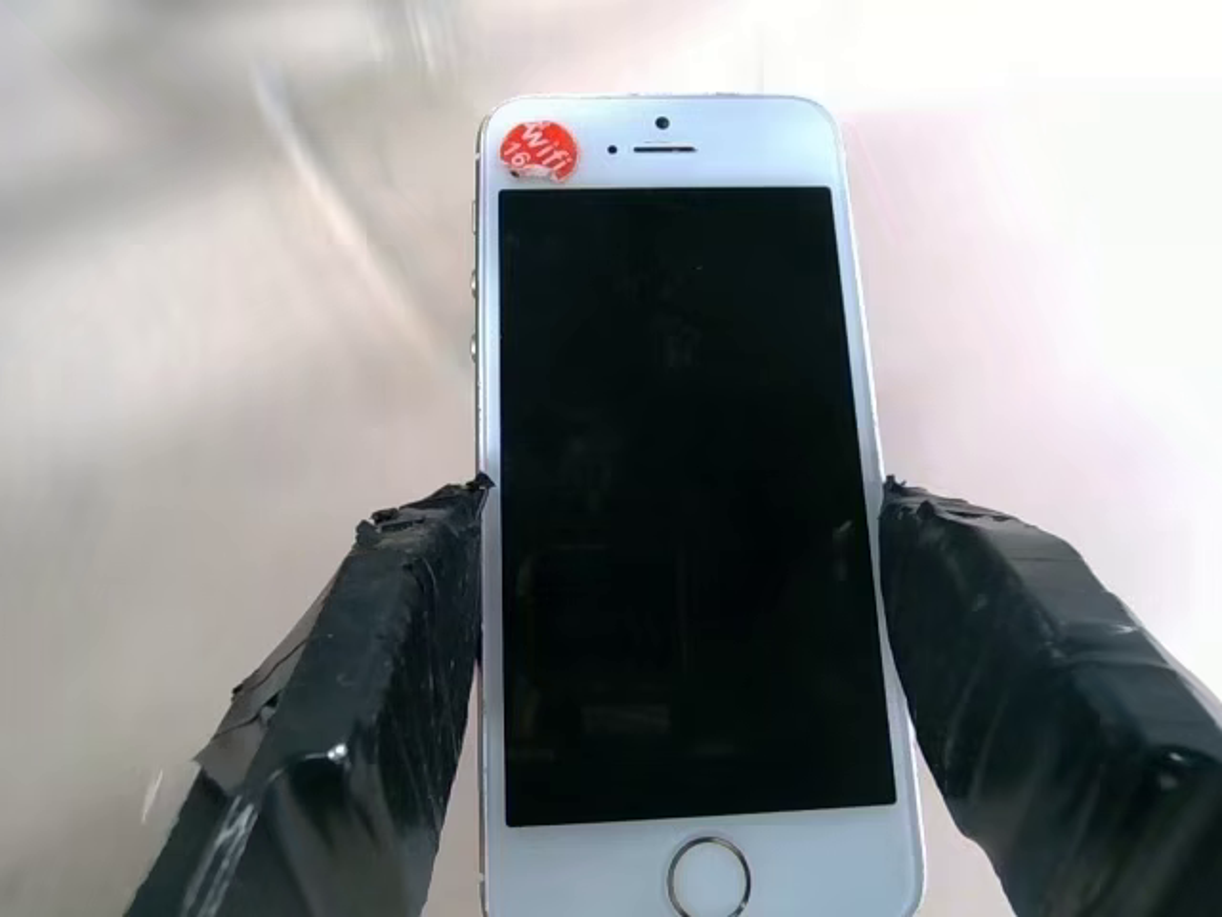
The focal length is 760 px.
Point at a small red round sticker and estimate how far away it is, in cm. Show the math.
Pixel: (537, 151)
Edge pixels: (501, 145), (577, 153)
Span in the image = sqrt((577 - 501)**2 + (153 - 145)**2) = 76 px
Physical span ~ 1.2 cm
Distance from the camera = focal length * physical span / span in the image = 760 * 1.2 / 76 = 12.0 cm
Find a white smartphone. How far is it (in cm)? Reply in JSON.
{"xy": [697, 744], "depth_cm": 9.1}
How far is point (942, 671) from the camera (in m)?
0.078
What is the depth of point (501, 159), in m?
0.115
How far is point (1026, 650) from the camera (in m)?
0.064
